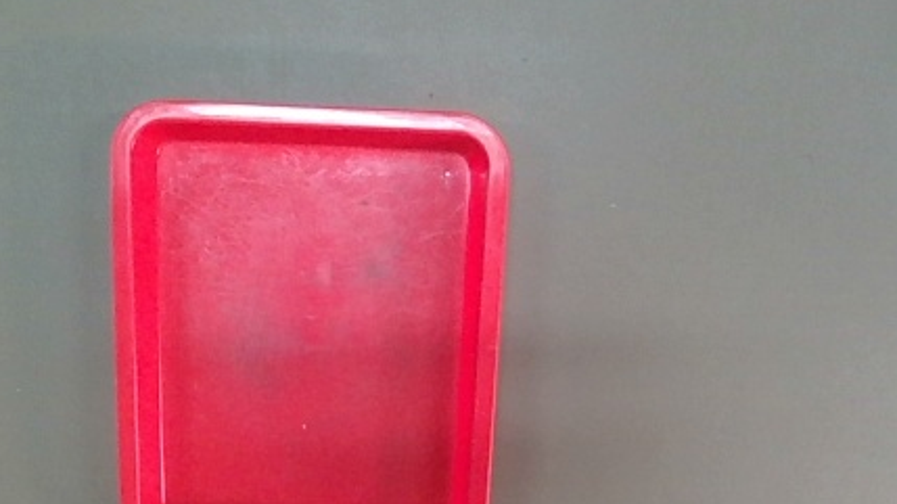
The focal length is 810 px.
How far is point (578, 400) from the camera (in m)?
0.601
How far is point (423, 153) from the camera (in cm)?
56.1
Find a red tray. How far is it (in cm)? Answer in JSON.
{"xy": [310, 252], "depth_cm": 57.3}
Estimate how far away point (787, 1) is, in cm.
54.9
